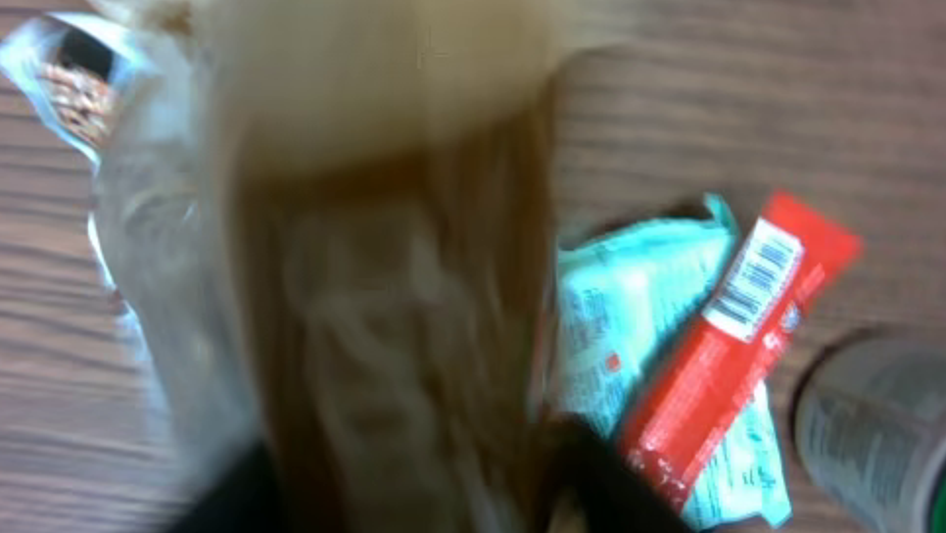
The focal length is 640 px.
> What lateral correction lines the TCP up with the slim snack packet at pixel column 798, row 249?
Right 112 mm.
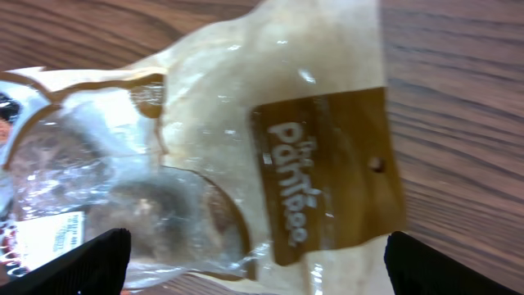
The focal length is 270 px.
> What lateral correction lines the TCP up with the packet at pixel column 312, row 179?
Right 26 mm.
